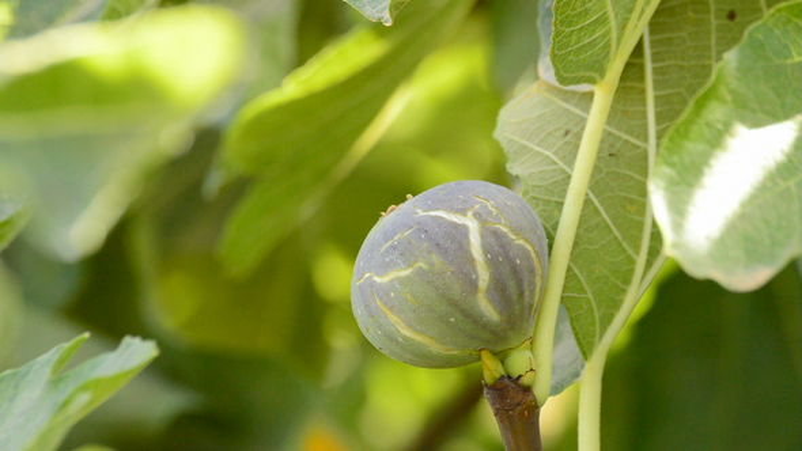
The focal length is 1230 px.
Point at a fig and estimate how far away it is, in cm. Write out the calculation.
Pixel: (451, 275)
Edge pixels: (363, 332), (538, 219)
Apparent span = sqrt((538 - 363)^2 + (332 - 219)^2) = 208 px
True span ≈ 4.4 cm
Distance = focal length * true span / apparent span = 1230 * 4.4 / 208 = 26.0 cm
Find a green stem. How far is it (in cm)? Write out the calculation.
Pixel: (567, 238)
Edge pixels: (537, 398), (605, 80)
Apparent span = sqrt((605 - 537)^2 + (398 - 80)^2) = 325 px
True span ≈ 7.4 cm
Distance = focal length * true span / apparent span = 1230 * 7.4 / 325 = 28.0 cm
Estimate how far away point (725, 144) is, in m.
0.247
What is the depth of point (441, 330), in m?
0.258
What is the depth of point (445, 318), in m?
0.257
